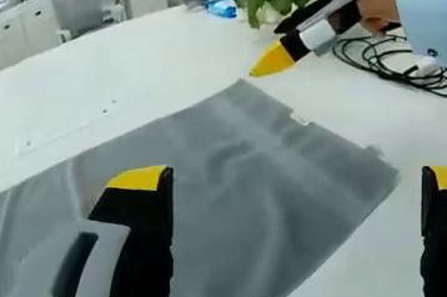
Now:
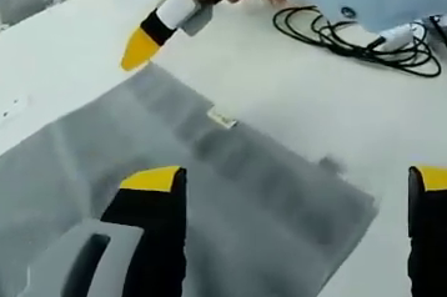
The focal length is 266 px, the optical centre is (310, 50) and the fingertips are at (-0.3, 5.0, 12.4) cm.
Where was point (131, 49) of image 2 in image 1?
[264, 62]
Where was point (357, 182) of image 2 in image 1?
[389, 161]
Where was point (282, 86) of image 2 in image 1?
[342, 99]
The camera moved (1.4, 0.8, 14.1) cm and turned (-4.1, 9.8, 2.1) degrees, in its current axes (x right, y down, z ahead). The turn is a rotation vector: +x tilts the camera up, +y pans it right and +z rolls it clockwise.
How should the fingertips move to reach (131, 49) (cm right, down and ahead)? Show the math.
Same point in image 1: (264, 62)
Lens distortion: too large to triangulate
Estimated depth ≈ 18.1 cm
Right of the camera ≈ -14.5 cm
Down from the camera ≈ -0.1 cm
From the fingertips = (right, down, depth) − fingertips = (-14.5, -0.1, 18.1) − (-0.3, 5.0, 12.4) = (-14.2, -5.1, 5.7) cm
If I closed now, would that point be between the fingertips? no
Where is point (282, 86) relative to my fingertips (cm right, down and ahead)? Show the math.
Same point in image 1: (342, 99)
Lens distortion: small
Without the rotation = (342, 99) rotated by (4.1, -9.8, -2.1) degrees = (298, 79)
Disparity in x = 298 − 282 = 16 px
Pixels from centre = 298 − 310 = -12 px
Depth = (focal length × move right − pixels from centre × move ahead) ÷ disparity = (266 × 1.4 − (-12) × 14.1) ÷ 16 = (372.4 − (-169.2)) ÷ 16 = 541.6 ÷ 16 = 33.9 cm
Right of the camera = (x − centre x) × depth ÷ focal length = (282 − 310) × 33.9 ÷ 266 = -3.6 cm
Down from the camera = (y − centre y) × depth ÷ focal length = (86 − 50) × 33.9 ÷ 266 = 4.6 cm
From the fingertips = (right, down, depth) − fingertips = (-3.6, 4.6, 33.9) − (-0.3, 5.0, 12.4) = (-3.3, -0.4, 21.5) cm
If I closed now, would that point be between the fingertips? no
